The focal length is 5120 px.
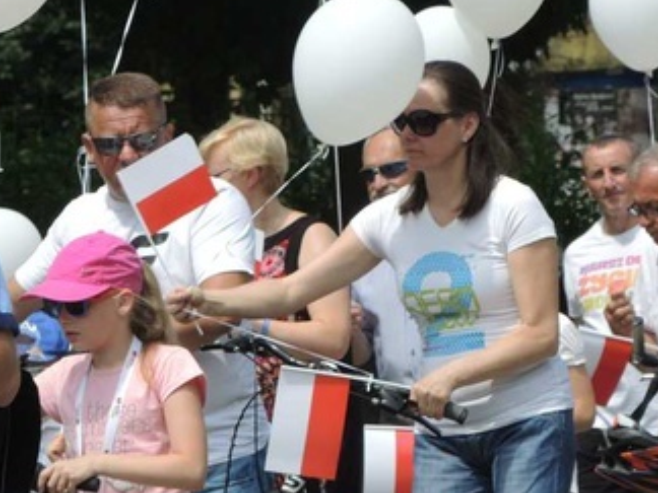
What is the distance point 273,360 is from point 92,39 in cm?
2760

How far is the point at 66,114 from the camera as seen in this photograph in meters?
50.4

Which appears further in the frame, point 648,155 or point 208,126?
point 208,126

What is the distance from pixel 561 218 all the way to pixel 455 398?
20.0 metres

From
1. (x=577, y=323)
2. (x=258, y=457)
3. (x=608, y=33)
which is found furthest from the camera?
(x=608, y=33)

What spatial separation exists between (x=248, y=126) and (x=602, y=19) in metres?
5.92

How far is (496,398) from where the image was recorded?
1308cm

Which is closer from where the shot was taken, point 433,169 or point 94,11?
point 433,169

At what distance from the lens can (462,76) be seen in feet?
44.0

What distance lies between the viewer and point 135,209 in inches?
529

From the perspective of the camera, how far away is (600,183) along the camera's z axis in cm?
1845

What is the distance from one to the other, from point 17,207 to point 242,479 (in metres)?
19.4

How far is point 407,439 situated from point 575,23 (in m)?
21.4

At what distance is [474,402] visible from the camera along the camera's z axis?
13108 millimetres

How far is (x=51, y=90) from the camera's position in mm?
50040

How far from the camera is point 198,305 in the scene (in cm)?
1295

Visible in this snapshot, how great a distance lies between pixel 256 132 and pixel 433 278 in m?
3.20

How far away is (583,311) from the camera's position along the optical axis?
18325 mm

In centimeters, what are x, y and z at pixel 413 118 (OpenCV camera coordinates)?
(22, -33, 1325)

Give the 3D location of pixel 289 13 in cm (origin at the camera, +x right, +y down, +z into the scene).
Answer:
(-26, -155, 3397)

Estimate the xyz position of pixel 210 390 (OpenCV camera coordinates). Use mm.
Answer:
(-338, 410, 14564)

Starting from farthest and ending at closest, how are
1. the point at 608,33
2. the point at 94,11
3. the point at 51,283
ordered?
the point at 94,11, the point at 608,33, the point at 51,283

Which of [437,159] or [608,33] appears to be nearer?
[437,159]
